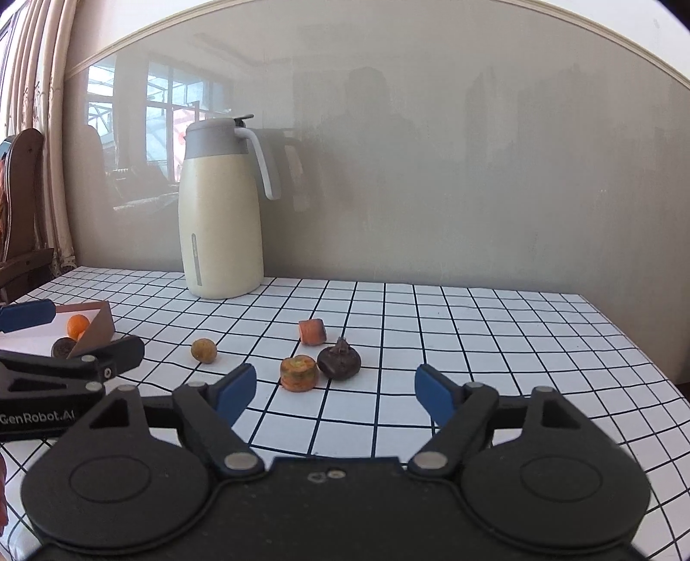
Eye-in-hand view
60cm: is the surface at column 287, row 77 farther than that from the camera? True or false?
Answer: False
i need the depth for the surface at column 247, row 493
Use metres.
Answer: Around 0.047m
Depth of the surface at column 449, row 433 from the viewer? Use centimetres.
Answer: Around 6.6cm
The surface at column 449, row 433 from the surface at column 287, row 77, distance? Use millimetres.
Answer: Around 575mm
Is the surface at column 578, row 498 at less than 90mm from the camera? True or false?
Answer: True
